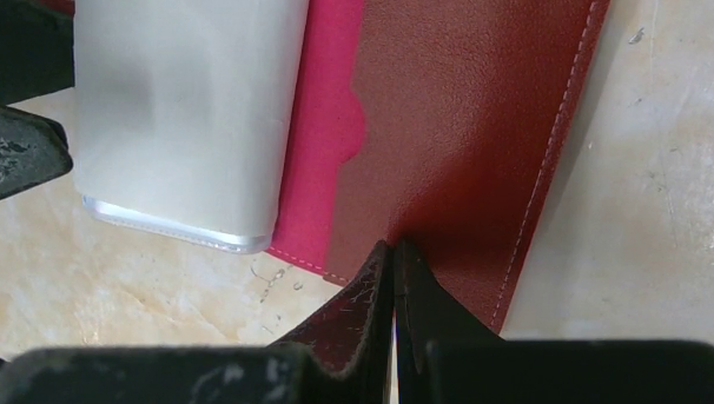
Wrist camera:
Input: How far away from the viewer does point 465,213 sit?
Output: 5.5 inches
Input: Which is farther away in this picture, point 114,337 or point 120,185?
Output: point 114,337
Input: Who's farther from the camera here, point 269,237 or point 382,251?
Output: point 269,237
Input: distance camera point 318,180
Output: 6.2 inches
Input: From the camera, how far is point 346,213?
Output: 6.2 inches
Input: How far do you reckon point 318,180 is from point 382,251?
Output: 1.4 inches
